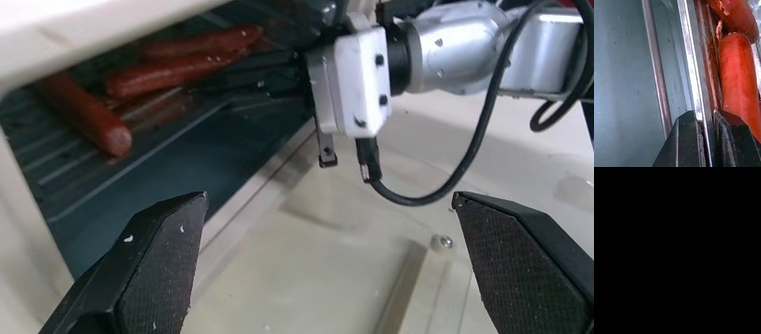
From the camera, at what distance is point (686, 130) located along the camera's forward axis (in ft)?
0.246

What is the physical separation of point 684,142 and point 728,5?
0.083 meters

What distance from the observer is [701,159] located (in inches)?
2.56

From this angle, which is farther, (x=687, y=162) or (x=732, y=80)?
(x=732, y=80)

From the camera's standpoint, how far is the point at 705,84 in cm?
9.1

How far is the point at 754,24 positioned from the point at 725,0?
0.134ft

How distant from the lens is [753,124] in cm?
10.0

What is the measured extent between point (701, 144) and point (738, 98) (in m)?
0.041

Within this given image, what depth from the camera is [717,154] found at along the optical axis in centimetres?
8.0

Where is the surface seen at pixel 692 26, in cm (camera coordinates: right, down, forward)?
(0.6, -2.2, 9.5)

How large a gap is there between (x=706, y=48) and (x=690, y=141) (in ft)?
0.182

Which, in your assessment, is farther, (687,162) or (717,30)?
(717,30)

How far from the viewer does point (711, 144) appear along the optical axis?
0.081 m

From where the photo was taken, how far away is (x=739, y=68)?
0.114 m

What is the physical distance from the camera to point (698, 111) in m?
0.085

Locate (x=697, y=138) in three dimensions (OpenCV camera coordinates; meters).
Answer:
(0.006, 0.017, 0.072)

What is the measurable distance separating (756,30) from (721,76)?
0.220 feet

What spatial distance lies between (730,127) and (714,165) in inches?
0.59

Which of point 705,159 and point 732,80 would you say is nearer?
point 705,159

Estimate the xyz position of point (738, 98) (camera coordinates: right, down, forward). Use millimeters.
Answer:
(27, 7, 105)

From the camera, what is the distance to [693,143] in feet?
0.229
